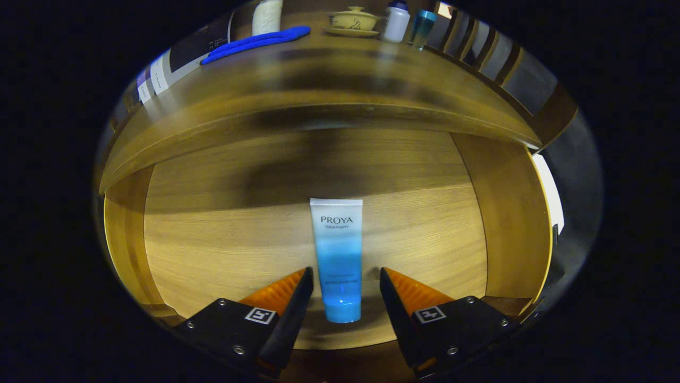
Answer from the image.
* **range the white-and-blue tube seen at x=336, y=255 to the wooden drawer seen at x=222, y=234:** 11.2 centimeters
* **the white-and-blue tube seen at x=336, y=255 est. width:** 3.7 centimeters
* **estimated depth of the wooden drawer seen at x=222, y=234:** 13.5 centimeters
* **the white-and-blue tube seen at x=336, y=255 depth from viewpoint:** 13.4 centimeters
